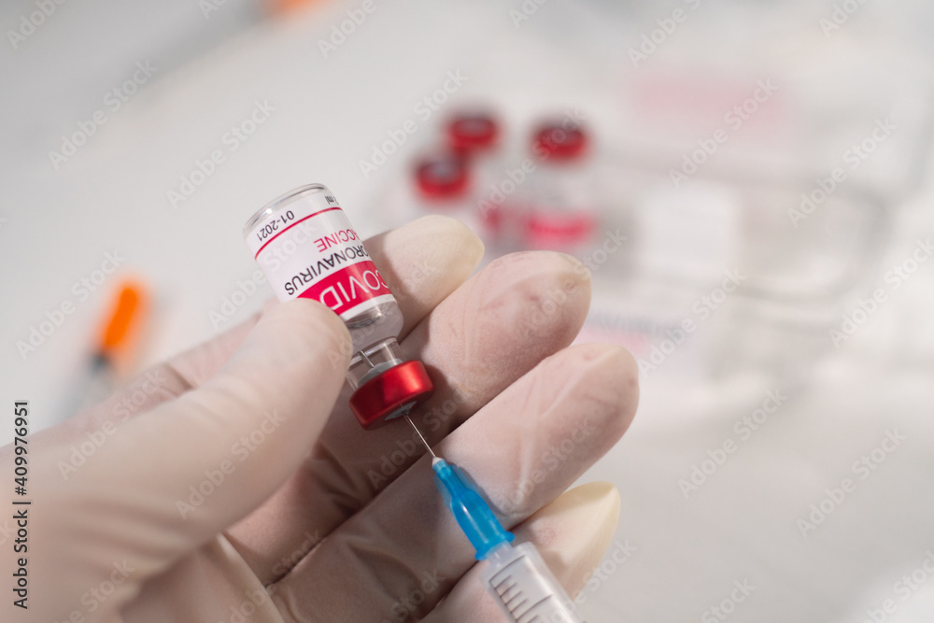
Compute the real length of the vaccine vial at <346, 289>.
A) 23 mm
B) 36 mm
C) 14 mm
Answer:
B
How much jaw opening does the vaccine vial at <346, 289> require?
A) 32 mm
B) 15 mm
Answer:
B
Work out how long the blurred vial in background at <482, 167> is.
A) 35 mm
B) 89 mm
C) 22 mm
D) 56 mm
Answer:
A
